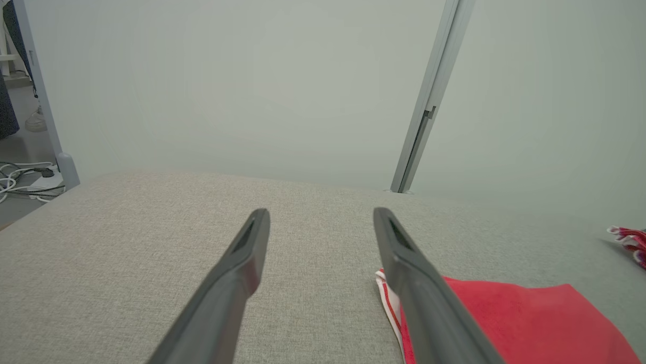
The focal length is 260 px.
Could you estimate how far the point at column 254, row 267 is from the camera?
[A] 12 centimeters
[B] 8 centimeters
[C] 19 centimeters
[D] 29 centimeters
[B] 8 centimeters
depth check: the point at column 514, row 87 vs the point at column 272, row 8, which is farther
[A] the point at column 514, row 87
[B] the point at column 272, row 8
[A] the point at column 514, row 87
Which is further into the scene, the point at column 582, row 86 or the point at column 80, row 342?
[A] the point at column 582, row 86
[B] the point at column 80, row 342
[A] the point at column 582, row 86
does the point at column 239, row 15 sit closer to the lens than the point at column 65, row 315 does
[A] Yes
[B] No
[B] No
